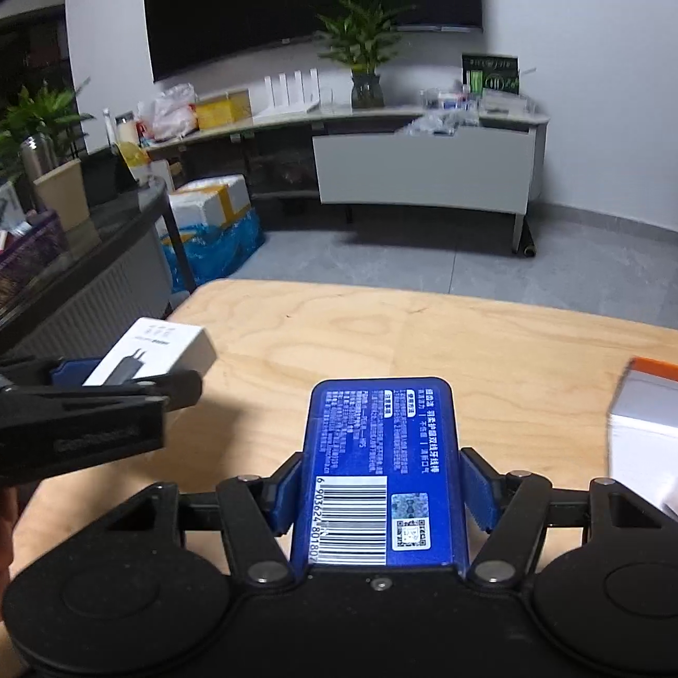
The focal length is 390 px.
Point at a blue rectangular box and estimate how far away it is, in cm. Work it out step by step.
Location: (379, 500)
Edges: (303, 473), (459, 475)
Size in the image = √((459 - 303)² + (475 - 473)²) = 156 px
Physical size ≈ 4.7 cm
Depth = focal length × physical size / size in the image = 390 × 4.7 / 156 = 11.8 cm
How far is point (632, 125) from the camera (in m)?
0.93
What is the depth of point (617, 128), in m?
0.95
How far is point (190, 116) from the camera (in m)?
1.04
